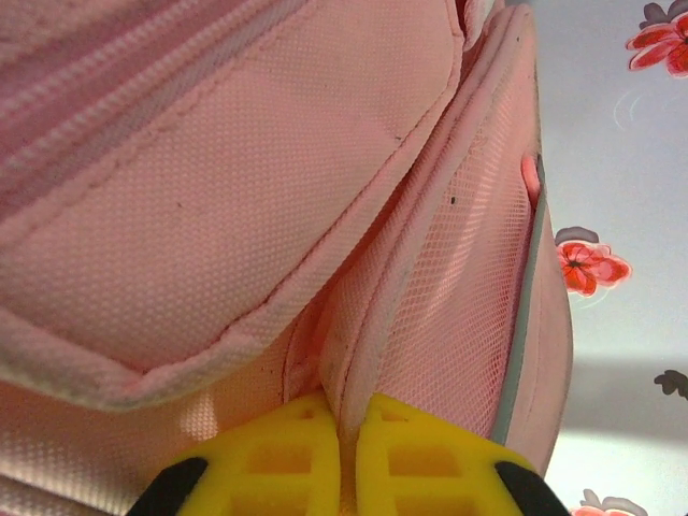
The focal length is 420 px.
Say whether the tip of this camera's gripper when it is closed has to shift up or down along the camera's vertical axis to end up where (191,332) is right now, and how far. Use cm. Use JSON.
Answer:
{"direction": "up", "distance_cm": 1.9}

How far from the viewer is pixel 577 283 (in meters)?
0.55

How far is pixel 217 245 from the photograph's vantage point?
0.209ft

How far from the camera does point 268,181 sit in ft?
0.22

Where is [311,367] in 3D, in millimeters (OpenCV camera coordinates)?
(-6, 21, 83)

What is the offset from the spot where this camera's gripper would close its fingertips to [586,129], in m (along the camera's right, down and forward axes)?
(0.302, -0.190, 0.428)

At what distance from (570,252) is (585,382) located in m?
0.17

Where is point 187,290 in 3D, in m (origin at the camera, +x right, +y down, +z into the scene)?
(-0.022, 0.005, 0.061)

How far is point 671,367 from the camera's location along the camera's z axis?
50.1cm

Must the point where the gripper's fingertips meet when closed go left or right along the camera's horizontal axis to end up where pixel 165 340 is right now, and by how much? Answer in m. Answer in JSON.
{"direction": "left", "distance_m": 0.026}

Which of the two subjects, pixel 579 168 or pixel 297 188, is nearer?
pixel 297 188

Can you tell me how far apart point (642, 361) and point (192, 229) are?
613 millimetres

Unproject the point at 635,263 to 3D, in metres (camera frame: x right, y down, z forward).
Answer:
(0.356, 0.008, 0.510)

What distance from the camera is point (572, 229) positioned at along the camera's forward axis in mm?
543

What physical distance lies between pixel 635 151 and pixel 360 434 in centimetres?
57.2

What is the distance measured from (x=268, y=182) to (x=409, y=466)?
0.170ft

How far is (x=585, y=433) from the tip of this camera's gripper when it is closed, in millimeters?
599

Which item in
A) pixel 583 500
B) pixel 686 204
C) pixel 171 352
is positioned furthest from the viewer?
pixel 583 500

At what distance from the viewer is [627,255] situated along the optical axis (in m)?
0.51

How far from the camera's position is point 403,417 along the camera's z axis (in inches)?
3.08

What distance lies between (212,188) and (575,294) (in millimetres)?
585

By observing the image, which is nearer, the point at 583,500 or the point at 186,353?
the point at 186,353

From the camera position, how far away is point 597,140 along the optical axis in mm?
518

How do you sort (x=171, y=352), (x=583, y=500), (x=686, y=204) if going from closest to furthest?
(x=171, y=352) < (x=686, y=204) < (x=583, y=500)

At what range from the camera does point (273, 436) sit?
0.07 m

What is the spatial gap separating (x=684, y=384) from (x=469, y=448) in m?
0.59
